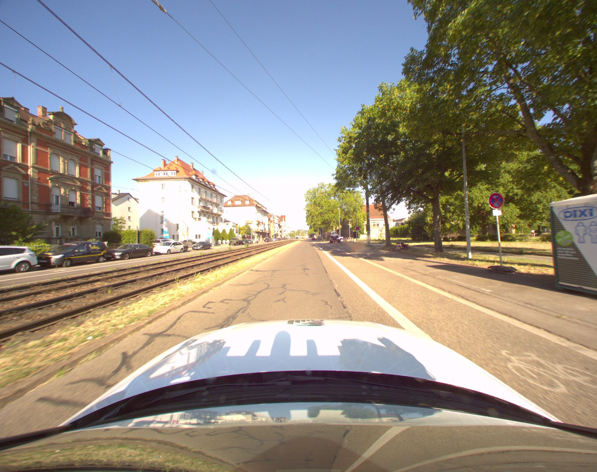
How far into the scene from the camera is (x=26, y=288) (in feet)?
24.6

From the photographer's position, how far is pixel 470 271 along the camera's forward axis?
865cm

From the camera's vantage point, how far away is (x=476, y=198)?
23.9m

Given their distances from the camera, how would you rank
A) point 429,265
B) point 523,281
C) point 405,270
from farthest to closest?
point 429,265 > point 405,270 > point 523,281

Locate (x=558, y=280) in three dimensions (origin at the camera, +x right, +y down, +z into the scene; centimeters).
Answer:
(651, 116, 569)

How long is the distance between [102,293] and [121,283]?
94 centimetres

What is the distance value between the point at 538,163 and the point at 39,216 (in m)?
39.0

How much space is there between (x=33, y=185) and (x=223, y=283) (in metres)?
30.1

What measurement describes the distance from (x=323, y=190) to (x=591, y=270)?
6395 centimetres

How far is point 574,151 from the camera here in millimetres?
7207

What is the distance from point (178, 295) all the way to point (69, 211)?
32.2 m

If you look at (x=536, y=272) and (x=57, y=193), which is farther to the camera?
(x=57, y=193)

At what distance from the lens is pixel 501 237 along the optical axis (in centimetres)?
2200

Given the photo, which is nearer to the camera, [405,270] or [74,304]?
[74,304]

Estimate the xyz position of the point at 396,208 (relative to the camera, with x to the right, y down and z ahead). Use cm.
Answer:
(1093, -298, 2607)

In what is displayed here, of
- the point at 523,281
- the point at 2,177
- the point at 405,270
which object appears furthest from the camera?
the point at 2,177

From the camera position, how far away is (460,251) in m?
16.3

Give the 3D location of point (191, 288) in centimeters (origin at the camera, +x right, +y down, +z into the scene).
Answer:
(-322, 155, 648)

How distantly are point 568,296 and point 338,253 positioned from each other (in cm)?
1602

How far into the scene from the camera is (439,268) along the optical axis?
9795 millimetres

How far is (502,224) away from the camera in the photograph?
20.5 metres

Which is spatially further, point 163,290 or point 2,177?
point 2,177

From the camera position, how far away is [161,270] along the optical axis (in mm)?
11503
